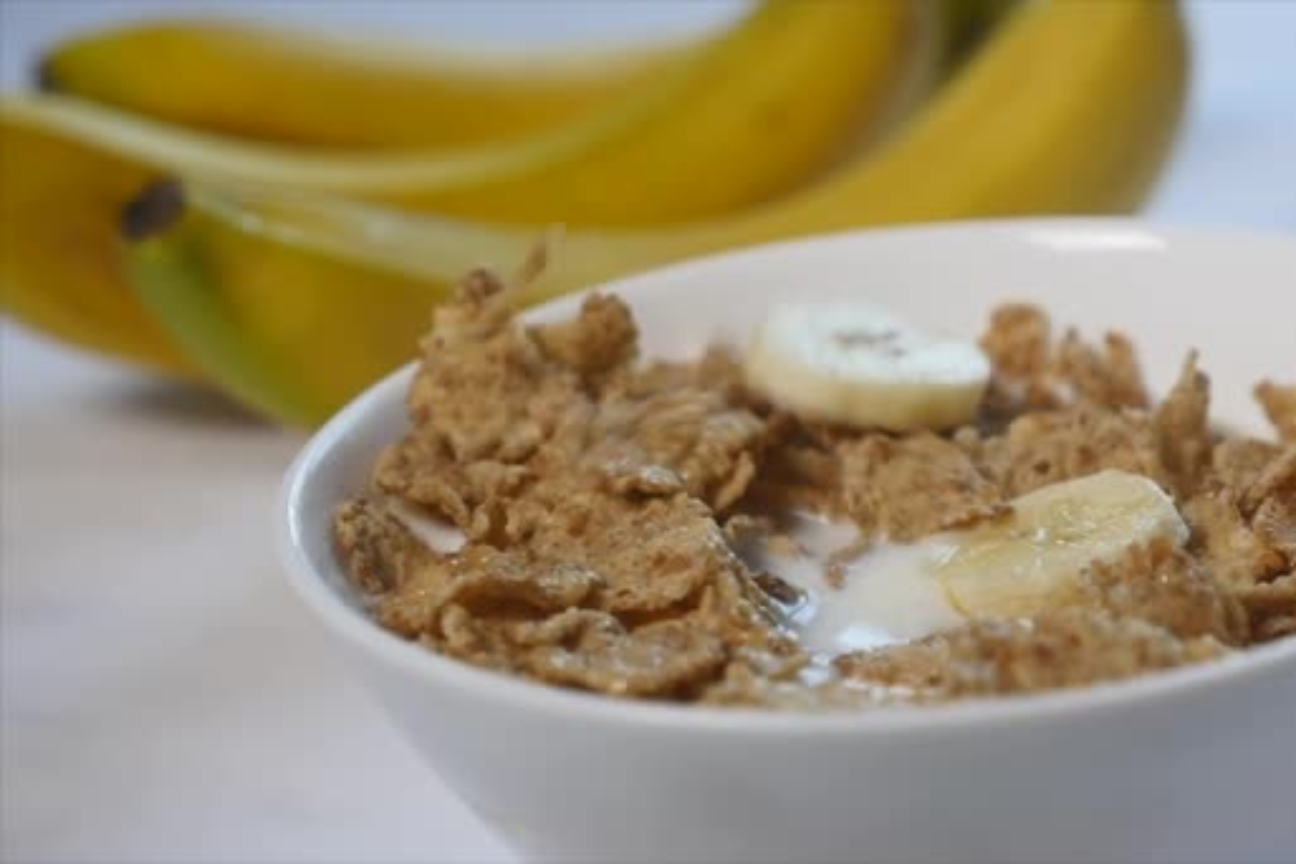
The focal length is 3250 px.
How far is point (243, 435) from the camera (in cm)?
55.2
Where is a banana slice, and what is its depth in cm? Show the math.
Pixel: (1054, 541)
Edges: (948, 589), (1165, 493)
Apparent span = sqrt((1165 - 948)**2 + (589 - 493)**2) = 237 px
True span ~ 2.6 cm
Distance = focal length * true span / apparent span = 3250 * 2.6 / 237 = 35.7 cm
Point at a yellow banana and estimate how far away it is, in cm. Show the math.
Pixel: (342, 82)
Edges: (39, 72), (685, 61)
Apparent span = sqrt((685 - 39)**2 + (72 - 61)**2) = 646 px
True span ~ 12.5 cm
Distance = focal length * true span / apparent span = 3250 * 12.5 / 646 = 62.9 cm
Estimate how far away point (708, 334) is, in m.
0.431
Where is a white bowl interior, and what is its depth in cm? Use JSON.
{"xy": [1143, 291], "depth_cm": 42.3}
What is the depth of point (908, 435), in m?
0.405
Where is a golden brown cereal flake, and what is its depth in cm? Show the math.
Pixel: (1024, 655)
Edges: (842, 670), (1211, 640)
Apparent span = sqrt((1211 - 842)**2 + (670 - 640)**2) = 370 px
True span ~ 3.6 cm
Distance = focal length * true span / apparent span = 3250 * 3.6 / 370 = 31.6 cm
